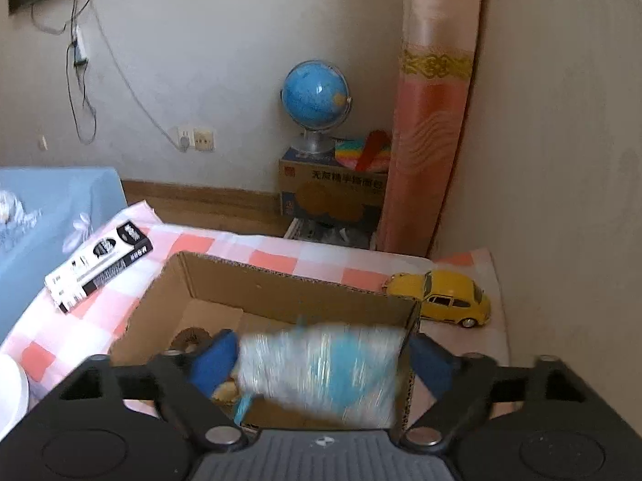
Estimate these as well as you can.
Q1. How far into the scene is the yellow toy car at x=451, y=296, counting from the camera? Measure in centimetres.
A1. 31.7 centimetres

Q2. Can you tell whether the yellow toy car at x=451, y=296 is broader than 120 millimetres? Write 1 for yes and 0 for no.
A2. 0

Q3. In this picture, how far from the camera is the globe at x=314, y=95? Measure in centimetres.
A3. 86.0 centimetres

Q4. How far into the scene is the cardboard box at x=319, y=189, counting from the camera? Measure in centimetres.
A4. 100.4 centimetres

